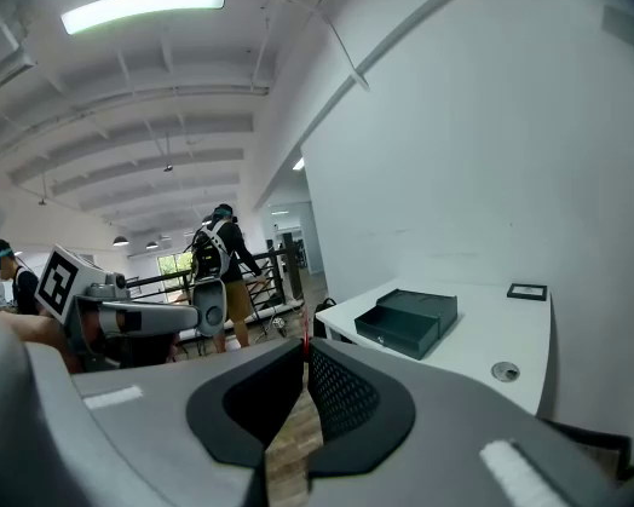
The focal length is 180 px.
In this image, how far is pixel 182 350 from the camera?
1.88m

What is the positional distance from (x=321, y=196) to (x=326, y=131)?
1.874 ft

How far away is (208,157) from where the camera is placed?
354.9cm

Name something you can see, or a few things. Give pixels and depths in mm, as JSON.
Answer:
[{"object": "open dark green box", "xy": [411, 314], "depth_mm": 503}]

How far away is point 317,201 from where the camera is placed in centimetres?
171.3

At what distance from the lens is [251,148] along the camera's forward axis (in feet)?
11.25

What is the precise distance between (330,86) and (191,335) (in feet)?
10.60

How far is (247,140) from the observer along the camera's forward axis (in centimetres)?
349.5

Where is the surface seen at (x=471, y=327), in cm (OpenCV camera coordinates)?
(45.3, 21.6, 42.6)

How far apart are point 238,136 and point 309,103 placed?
8.680ft

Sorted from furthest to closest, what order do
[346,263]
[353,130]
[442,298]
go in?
[346,263] > [353,130] > [442,298]

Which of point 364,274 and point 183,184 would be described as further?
point 183,184

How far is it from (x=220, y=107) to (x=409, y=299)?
3618mm

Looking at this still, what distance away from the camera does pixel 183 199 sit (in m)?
4.57

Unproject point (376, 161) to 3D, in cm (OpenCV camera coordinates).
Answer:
(36.6, -55.7, 101.5)

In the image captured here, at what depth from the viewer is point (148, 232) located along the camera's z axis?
13.678 feet

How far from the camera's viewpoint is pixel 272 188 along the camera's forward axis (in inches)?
119.07

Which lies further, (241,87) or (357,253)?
(241,87)
